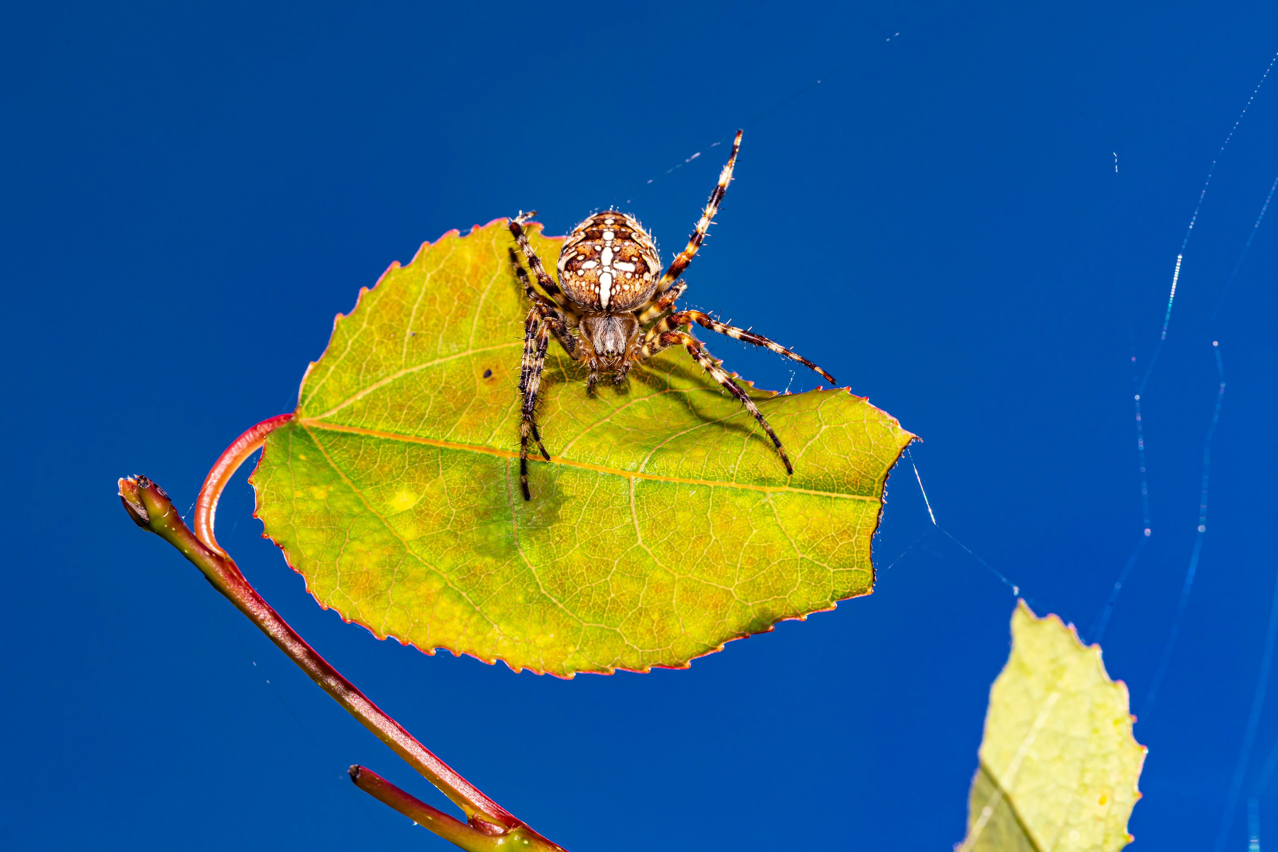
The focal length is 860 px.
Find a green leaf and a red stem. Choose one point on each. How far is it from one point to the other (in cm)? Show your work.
Green leaf: pixel (594, 516), depth ≈ 6.3 cm
Red stem: pixel (225, 476), depth ≈ 6.4 cm
Offset in the image plane ≈ 2.8 cm
Depth offset = 6.4 − 6.3 = 0.1 cm
Straight-line distance = √(offset in the image plane² + depth offset²) = √(2.8² + 0.1²) = 2.8 cm
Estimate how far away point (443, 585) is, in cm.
6.4
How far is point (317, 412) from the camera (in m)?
0.07
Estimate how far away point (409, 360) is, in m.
0.07
